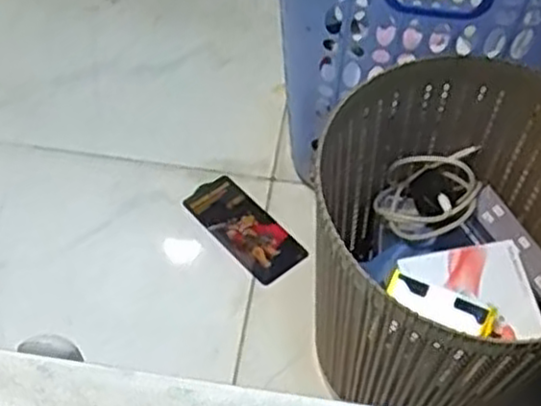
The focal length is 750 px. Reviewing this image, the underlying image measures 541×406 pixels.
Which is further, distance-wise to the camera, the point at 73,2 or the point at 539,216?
the point at 73,2

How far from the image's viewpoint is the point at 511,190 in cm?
69.4

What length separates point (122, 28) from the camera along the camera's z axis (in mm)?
1025

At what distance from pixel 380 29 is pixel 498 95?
0.115 metres

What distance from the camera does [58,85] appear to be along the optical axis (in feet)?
3.165

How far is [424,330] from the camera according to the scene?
1.583 ft

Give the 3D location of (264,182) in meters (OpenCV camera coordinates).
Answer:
(-0.007, -0.024, 0.896)

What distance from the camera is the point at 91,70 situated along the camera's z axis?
989 millimetres

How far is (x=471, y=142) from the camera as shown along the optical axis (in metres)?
0.680

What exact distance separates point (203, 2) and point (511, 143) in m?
0.529

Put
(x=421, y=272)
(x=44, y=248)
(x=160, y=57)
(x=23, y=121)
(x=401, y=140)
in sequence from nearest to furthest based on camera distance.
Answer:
1. (x=421, y=272)
2. (x=401, y=140)
3. (x=44, y=248)
4. (x=23, y=121)
5. (x=160, y=57)

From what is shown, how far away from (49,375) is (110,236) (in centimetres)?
65.1

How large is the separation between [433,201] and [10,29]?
2.105 ft

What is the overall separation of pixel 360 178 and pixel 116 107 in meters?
0.405

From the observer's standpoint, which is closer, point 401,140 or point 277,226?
point 401,140

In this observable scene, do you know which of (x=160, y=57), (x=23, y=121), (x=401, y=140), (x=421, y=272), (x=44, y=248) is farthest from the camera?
(x=160, y=57)

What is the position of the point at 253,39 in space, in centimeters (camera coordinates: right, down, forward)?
(-2.4, -21.9, 101.6)

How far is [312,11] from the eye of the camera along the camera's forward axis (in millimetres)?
673

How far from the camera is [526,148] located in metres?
0.661

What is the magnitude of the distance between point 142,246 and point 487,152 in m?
0.383

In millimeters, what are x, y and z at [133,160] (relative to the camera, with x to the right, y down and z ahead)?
(-170, -52, 923)

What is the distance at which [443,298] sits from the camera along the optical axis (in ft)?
1.907
